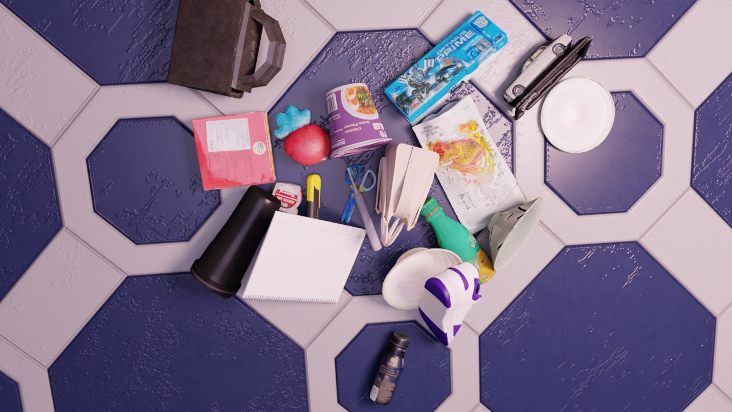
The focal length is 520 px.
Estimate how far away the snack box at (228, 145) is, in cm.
105.2
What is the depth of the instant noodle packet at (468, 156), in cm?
108.2
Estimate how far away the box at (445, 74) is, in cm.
104.8
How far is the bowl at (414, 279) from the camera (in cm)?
109.2
